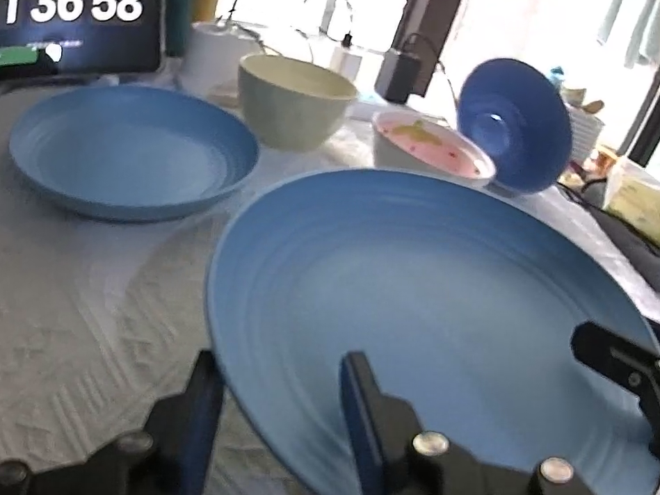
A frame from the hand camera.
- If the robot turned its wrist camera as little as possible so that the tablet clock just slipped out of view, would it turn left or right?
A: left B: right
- B
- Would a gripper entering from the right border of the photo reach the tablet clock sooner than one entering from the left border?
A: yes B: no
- B
